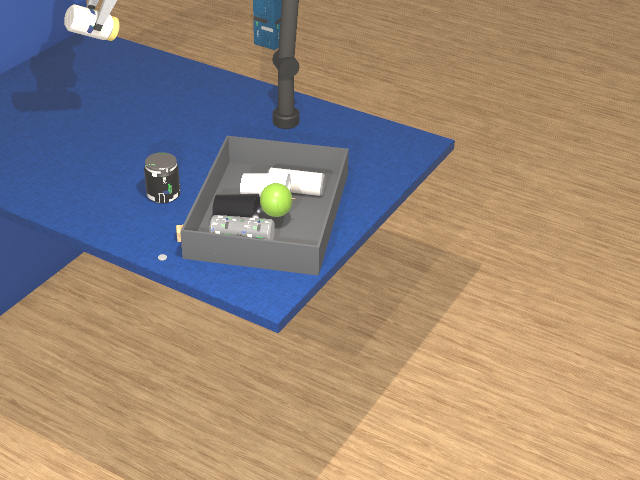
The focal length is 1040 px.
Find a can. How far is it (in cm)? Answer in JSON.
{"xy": [243, 226], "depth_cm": 222.1}
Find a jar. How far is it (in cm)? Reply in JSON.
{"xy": [87, 22], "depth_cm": 233.7}
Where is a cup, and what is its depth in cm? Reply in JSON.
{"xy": [237, 205], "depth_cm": 229.0}
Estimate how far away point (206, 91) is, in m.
2.853
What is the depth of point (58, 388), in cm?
299.7
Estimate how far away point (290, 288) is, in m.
2.174
